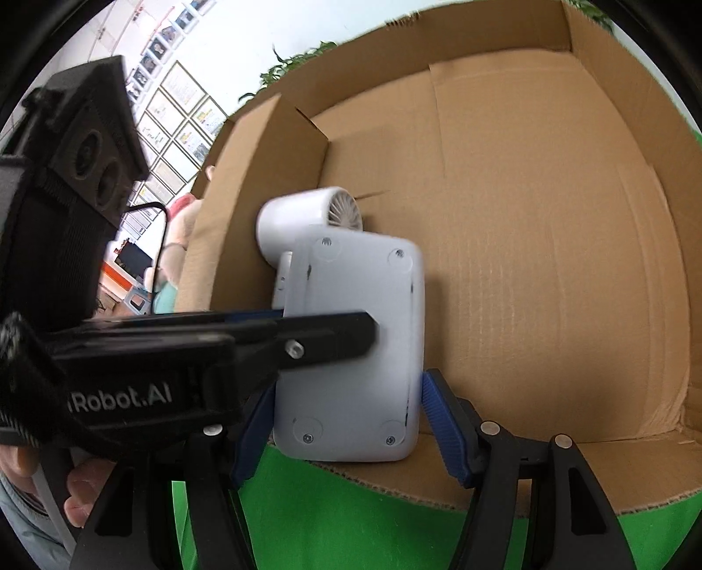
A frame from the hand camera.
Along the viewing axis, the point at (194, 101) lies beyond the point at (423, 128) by 29.1 inches.
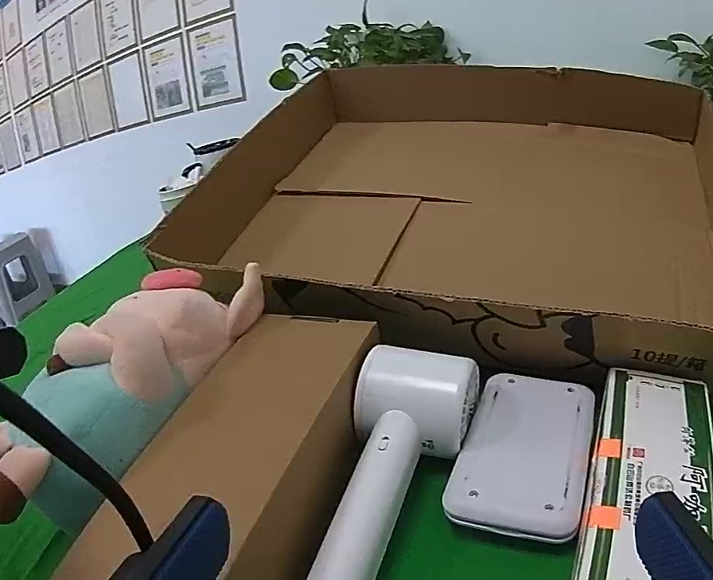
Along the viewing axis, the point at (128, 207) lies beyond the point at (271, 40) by 26.6 inches.
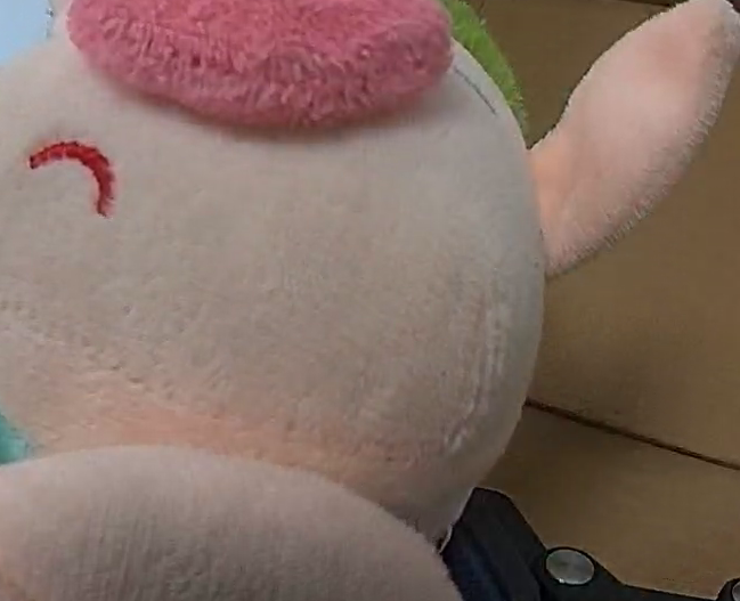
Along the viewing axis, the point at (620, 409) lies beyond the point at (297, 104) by 5.5 inches.
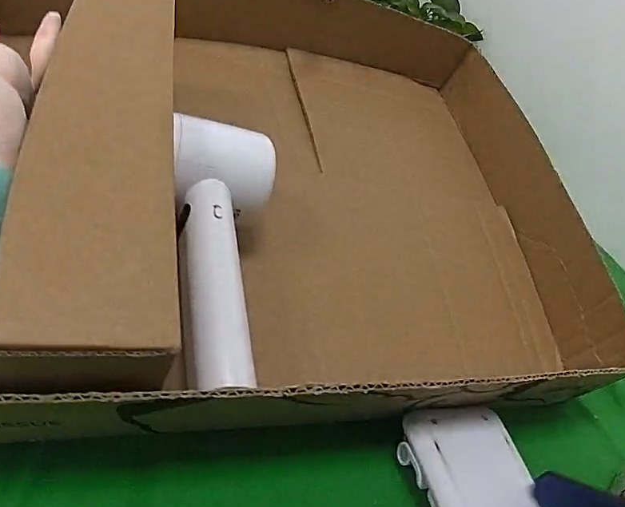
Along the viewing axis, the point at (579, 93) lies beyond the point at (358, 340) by 19.0 inches.
